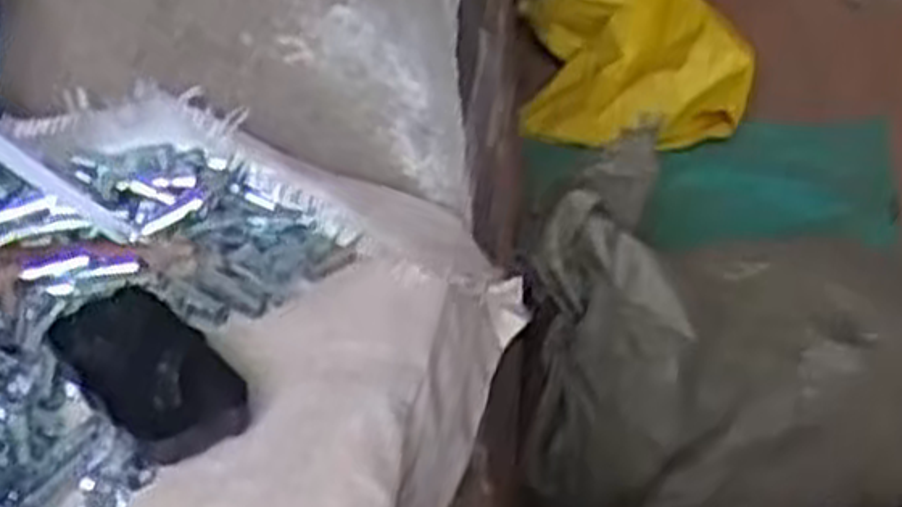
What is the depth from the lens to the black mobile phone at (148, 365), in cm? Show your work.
Edges: (90, 300), (217, 444)
Actual size across the view ≈ 8.5 cm
Apparent size = sqrt((217 - 90)^2 + (444 - 300)^2) = 192 px
Focal length ≈ 1270 px
Depth = focal length * actual size / apparent size = 1270 * 8.5 / 192 = 56.2 cm
